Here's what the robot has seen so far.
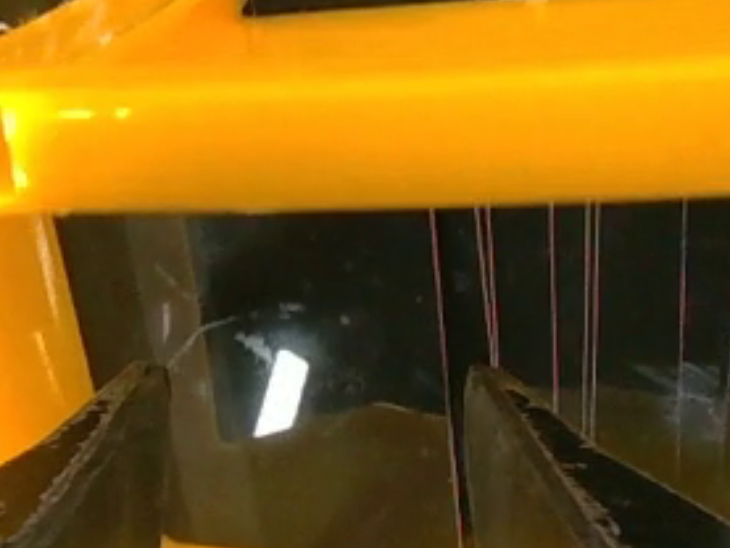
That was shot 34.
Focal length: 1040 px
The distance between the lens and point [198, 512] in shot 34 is 17.9 cm.
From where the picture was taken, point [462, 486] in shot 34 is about 17.3 cm away.
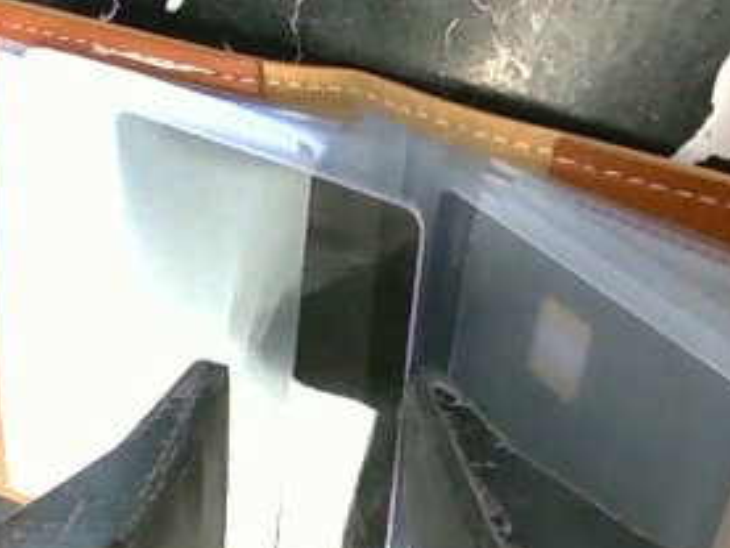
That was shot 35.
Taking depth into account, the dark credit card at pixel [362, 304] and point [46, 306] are 6.3 cm apart.
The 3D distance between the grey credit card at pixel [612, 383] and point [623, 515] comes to 1.6 cm.
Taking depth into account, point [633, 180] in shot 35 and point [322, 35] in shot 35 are 4.9 cm apart.
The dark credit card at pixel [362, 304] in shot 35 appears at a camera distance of 14.1 cm.
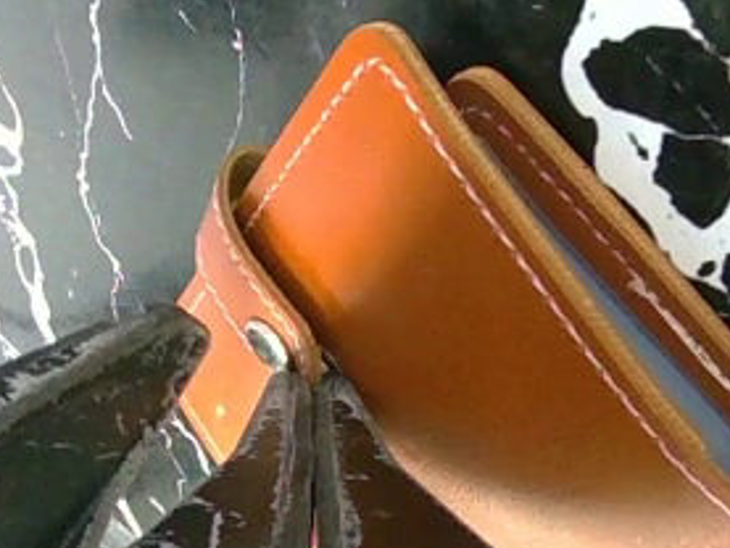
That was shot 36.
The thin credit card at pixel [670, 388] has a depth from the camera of 11.0 cm.
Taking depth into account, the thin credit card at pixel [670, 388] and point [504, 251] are 2.3 cm apart.
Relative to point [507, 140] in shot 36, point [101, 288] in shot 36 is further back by 10.8 cm.
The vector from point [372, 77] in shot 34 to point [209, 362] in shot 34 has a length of 8.6 cm.
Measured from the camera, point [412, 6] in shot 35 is 13.9 cm away.
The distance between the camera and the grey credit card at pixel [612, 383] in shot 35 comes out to 11.9 cm.
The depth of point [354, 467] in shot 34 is 17.2 cm.
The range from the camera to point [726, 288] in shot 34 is 15.7 cm.
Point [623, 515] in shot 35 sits 12.1 cm from the camera.
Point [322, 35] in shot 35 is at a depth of 14.7 cm.
